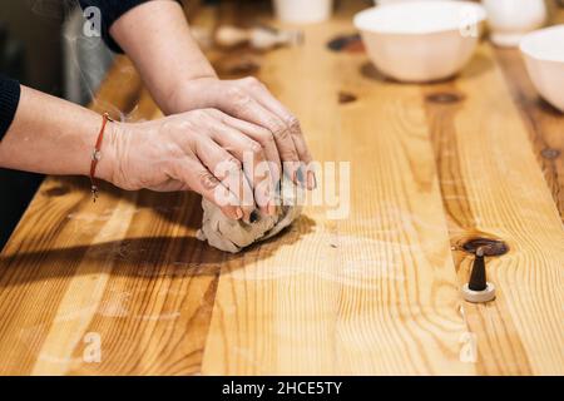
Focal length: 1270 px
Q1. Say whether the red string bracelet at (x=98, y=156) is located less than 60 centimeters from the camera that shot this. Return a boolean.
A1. false

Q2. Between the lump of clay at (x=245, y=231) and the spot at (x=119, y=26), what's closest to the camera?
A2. the lump of clay at (x=245, y=231)

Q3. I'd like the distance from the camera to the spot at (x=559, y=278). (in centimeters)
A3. 119 centimeters

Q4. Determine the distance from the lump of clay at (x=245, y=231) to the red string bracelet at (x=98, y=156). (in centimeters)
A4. 16 centimeters

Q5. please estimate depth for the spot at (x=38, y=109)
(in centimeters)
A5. 120 centimeters

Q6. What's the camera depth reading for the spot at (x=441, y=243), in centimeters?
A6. 125 centimeters

